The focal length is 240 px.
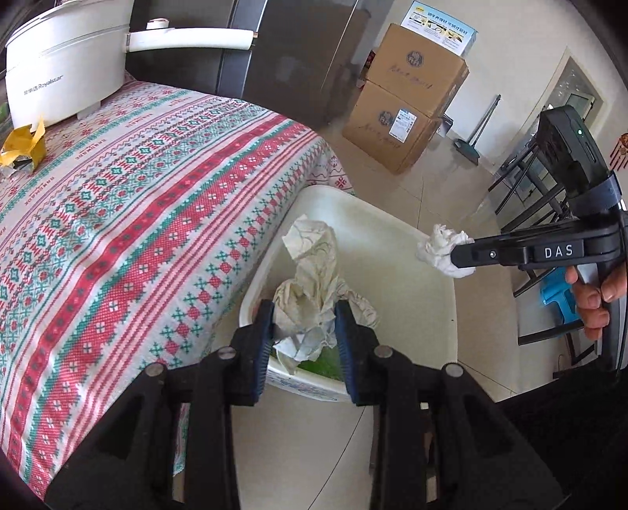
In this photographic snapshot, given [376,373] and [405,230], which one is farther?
[405,230]

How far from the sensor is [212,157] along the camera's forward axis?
0.190 meters

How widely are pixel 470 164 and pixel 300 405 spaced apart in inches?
90.32

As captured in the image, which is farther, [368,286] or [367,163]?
[367,163]

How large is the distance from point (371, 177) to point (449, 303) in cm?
70.8

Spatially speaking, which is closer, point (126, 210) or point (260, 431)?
point (126, 210)

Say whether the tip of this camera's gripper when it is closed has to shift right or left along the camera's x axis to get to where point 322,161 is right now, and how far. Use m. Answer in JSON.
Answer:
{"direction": "right", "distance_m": 0.023}

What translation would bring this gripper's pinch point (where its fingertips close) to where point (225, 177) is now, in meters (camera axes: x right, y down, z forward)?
(-0.062, -0.090, 0.049)

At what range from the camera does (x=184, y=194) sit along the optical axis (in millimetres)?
158

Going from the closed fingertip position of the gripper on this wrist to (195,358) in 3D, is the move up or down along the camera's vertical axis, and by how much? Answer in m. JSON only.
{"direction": "down", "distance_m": 0.025}

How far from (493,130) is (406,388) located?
2790 millimetres

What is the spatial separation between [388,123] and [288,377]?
0.989m

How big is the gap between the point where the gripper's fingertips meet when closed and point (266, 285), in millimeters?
79

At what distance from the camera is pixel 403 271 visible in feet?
1.119

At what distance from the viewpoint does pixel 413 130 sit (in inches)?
31.80

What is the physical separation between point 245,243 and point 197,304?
0.051 metres

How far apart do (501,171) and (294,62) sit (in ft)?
8.595

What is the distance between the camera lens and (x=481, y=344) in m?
0.558

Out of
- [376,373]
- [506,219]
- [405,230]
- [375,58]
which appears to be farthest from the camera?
[506,219]

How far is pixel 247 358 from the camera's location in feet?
0.251

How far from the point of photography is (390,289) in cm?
37.5

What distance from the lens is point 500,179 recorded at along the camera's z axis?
1496mm

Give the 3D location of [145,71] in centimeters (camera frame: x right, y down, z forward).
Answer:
(-43.2, -47.7, 41.7)

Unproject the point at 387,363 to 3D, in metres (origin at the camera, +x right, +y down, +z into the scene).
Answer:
(0.028, 0.039, 0.070)

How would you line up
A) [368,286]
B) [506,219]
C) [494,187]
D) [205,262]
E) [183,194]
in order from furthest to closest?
[494,187], [506,219], [368,286], [183,194], [205,262]

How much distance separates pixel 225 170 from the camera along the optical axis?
186 millimetres

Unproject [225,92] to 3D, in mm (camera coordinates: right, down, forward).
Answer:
(-157, -311, 396)
